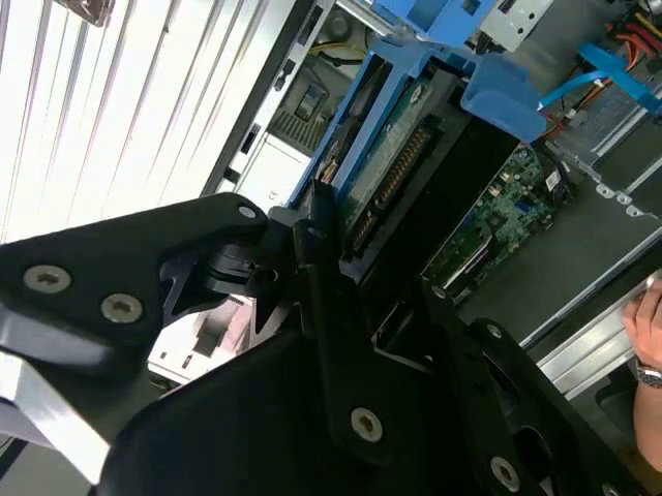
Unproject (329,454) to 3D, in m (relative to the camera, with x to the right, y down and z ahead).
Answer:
(0.000, 0.031, 0.061)

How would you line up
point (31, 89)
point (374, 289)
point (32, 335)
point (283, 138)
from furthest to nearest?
1. point (31, 89)
2. point (283, 138)
3. point (374, 289)
4. point (32, 335)

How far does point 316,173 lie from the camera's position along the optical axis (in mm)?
194

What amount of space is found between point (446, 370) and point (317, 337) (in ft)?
0.10

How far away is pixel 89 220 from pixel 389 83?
0.56 m

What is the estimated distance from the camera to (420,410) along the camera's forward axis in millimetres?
79

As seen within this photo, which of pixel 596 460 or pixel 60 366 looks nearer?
pixel 60 366

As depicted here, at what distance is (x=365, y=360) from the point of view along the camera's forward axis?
0.08 m

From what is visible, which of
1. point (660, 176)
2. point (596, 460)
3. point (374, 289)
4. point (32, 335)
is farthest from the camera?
point (660, 176)

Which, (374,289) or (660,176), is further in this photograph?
(660,176)

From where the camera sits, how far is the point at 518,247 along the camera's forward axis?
0.52m

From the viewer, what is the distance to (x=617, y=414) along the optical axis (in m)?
0.75

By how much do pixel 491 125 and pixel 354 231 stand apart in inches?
1.89

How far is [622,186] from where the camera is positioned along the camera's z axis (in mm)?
332

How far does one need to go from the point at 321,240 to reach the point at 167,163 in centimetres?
46.2

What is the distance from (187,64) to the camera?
45.5cm

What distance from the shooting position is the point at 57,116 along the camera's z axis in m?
0.49

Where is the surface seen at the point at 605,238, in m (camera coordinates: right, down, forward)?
(0.265, -0.008, 0.390)

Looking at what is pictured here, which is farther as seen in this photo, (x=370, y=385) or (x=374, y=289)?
(x=374, y=289)

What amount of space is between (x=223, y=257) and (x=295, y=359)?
3.9 centimetres

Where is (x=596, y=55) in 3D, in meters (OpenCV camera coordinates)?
(0.190, -0.136, 0.288)

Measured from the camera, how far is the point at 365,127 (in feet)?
0.49

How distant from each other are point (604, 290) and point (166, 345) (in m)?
0.62
